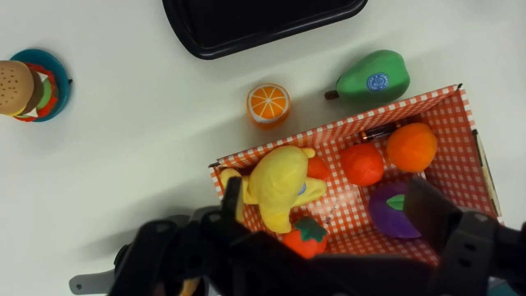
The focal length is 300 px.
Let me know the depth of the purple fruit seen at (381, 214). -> 34.7 centimetres
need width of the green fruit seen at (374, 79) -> 7.4 centimetres
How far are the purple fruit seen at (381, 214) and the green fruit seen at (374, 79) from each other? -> 15.4 centimetres
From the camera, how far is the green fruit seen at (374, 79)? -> 33.9 centimetres
